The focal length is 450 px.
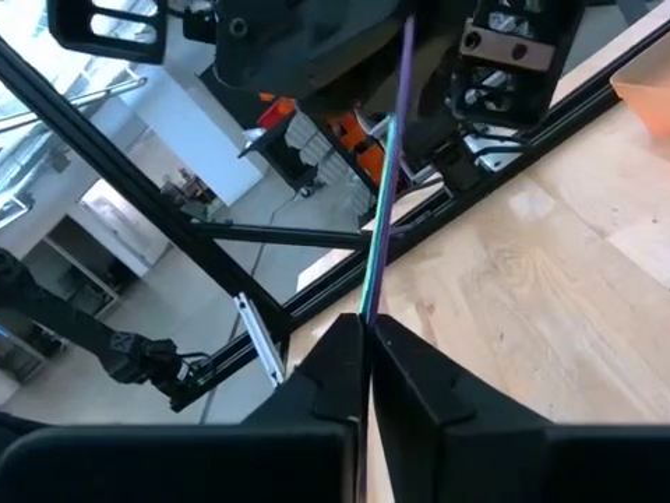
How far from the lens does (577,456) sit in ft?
0.115

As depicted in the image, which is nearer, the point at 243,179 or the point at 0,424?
the point at 0,424

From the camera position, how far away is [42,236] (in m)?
4.785

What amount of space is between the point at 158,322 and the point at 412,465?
16.764 ft

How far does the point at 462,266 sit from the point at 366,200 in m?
2.407

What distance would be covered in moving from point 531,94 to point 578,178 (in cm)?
38.7

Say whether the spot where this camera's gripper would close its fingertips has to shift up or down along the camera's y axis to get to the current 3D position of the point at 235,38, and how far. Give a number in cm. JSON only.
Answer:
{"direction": "up", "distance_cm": 8.5}

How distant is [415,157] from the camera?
1.999ft

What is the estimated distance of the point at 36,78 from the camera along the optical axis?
0.557 m

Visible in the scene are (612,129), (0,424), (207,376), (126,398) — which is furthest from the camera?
(126,398)

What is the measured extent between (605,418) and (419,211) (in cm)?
41.9

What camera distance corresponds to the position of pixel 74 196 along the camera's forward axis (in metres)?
4.810

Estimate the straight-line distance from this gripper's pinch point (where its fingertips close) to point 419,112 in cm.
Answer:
8.6

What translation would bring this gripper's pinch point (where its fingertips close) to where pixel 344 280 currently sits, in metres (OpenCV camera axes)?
(0.006, 0.025, 0.583)

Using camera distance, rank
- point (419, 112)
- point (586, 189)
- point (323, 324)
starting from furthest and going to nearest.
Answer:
point (323, 324)
point (586, 189)
point (419, 112)

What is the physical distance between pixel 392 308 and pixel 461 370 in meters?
0.516

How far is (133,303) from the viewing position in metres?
5.114

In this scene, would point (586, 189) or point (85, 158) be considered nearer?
point (586, 189)

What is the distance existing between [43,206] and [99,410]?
2.391 meters

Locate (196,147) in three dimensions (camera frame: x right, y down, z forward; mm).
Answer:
(-1583, -1180, 5066)

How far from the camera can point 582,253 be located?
1.413 feet

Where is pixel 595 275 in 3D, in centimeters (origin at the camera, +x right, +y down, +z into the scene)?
(22.8, 2.2, 40.1)

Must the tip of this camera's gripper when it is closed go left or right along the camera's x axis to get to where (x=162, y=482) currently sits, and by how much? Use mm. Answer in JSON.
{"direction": "left", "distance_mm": 20}

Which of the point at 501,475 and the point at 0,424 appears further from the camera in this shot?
the point at 0,424

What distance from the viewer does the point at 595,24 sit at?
2.934m

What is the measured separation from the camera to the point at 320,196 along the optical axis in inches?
171.42

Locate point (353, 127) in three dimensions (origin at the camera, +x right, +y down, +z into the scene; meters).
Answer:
(0.110, -0.741, 2.720)
